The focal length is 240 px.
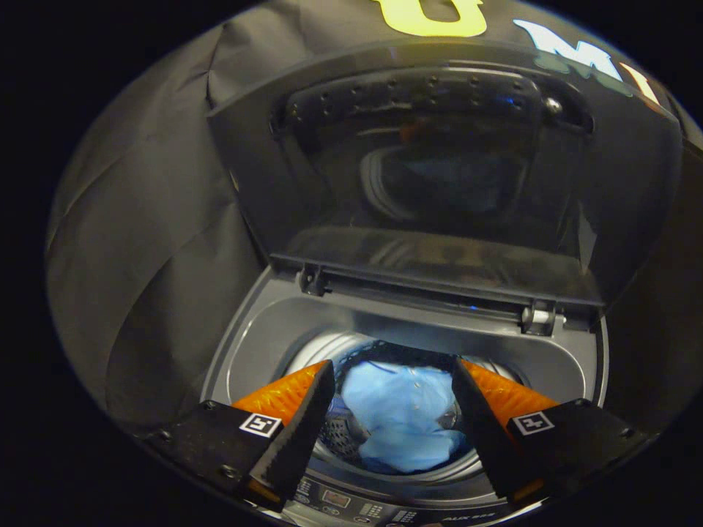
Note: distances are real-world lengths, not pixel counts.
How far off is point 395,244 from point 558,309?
0.165 metres

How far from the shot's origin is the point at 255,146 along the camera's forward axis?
171mm

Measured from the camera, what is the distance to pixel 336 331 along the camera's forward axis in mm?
304

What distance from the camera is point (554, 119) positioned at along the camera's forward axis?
68 mm

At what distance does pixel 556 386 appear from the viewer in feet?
0.434

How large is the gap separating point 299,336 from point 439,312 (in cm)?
18.3

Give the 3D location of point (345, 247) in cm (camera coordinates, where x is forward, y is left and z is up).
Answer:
(23.1, 0.6, 1.8)

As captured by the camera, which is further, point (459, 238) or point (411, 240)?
point (411, 240)

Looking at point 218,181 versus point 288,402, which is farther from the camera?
point 218,181

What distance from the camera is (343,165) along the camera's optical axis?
15.7 centimetres

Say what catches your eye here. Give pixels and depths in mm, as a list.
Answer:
- washing machine (267, 329): 267 mm

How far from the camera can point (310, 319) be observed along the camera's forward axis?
0.965 feet

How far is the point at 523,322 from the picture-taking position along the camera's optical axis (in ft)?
0.550

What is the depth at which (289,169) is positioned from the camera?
0.589ft

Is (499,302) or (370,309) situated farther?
(370,309)

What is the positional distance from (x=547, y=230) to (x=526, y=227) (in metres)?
0.017

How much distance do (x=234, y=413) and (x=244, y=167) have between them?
0.719ft

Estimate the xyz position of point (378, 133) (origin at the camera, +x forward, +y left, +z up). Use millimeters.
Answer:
(127, -12, 92)
